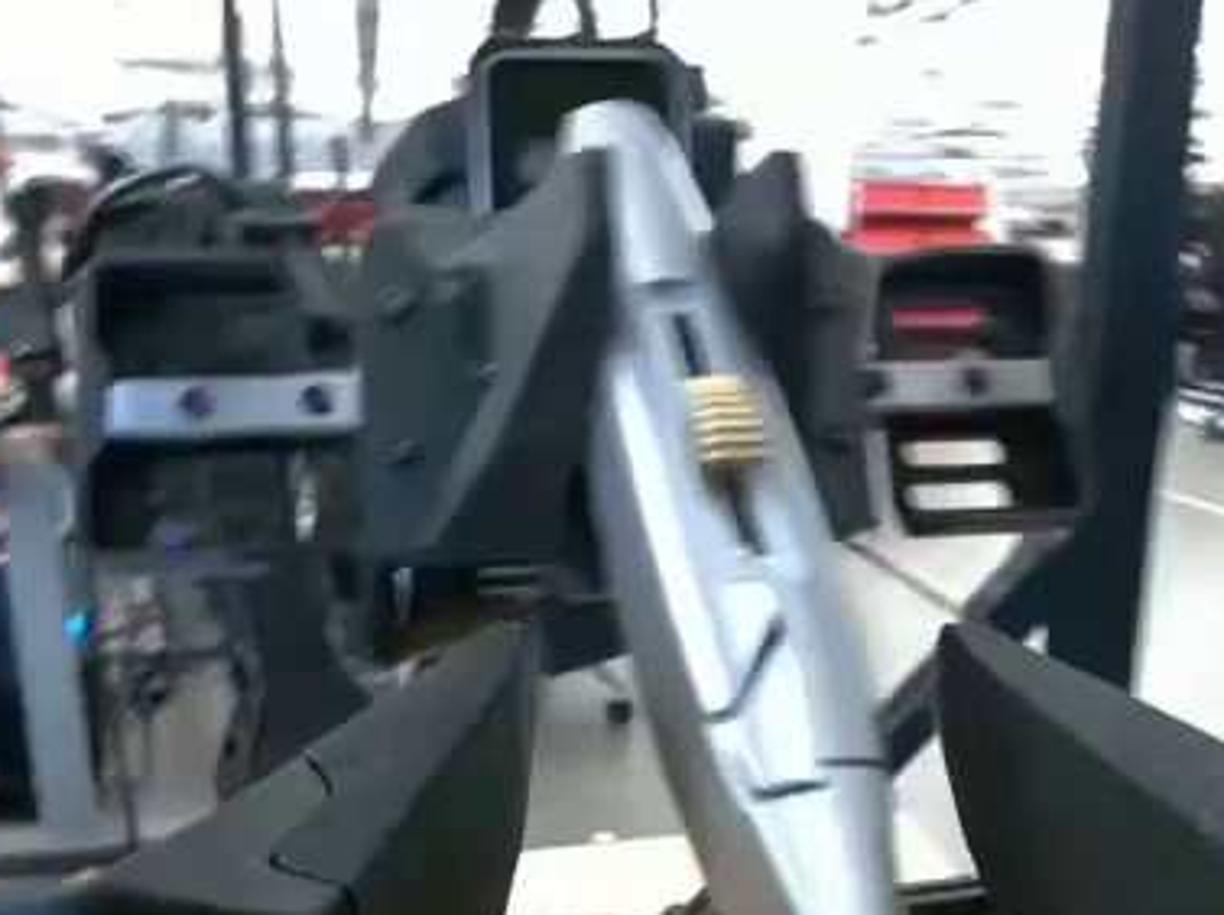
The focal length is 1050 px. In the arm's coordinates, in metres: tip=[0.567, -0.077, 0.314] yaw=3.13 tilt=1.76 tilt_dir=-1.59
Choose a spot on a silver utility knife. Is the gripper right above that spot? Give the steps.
Silver utility knife: at (715, 640)
Going straight down, the gripper lands at: (736, 855)
Error right in the image ≈ -0.001 m
Error up in the image ≈ 0.014 m
Image right, in the arm's axes = (cos(yaw), sin(yaw)) = (cos(3.13), sin(3.13)) = (-1.000, 0.012)
Image up, in the arm's axes = (-sin(yaw), cos(yaw)) = (-0.012, -1.000)
Move = error right × image right + error up × image up = -0.001 × (-1.000, 0.012) + 0.014 × (-0.012, -1.000) = (0.001, -0.014) m
New position = tip + move = (0.567, -0.077) + (0.001, -0.014) = (0.568, -0.091) m
Length of the move = √(0.001² + (-0.014)²) = 0.014 m
Lined up (within 0.02 m)? 0.014 < 0.02, so yes
